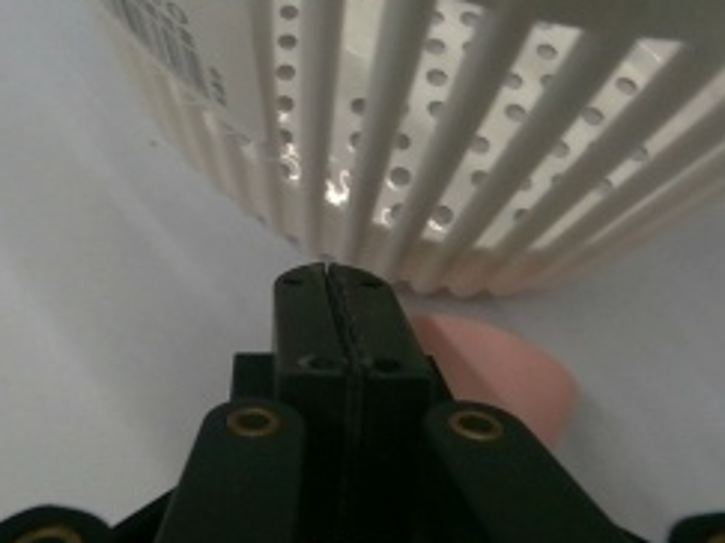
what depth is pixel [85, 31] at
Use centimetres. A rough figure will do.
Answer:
The distance from the camera to pixel [85, 31] is 15 cm.
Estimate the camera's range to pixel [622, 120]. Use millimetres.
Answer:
Pixel [622, 120] appears at a camera distance of 68 mm.
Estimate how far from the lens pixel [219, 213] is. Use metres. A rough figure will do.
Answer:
The camera sees pixel [219, 213] at a depth of 0.14 m.
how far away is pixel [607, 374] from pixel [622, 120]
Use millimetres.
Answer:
The vector from pixel [622, 120] to pixel [607, 374] has a length of 78 mm.
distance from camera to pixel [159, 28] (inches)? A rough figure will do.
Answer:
From the viewpoint of this photo, pixel [159, 28] is 3 in away.
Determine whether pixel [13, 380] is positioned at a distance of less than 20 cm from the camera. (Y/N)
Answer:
Y
